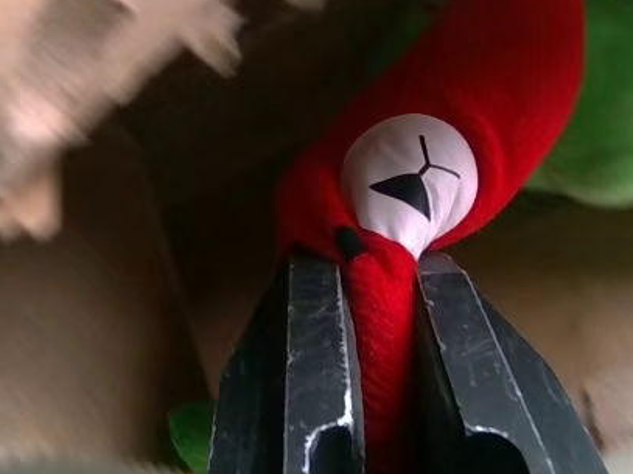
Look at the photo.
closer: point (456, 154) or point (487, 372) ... point (487, 372)
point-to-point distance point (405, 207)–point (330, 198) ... 1 cm
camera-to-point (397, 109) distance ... 9 cm
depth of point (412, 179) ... 8 cm
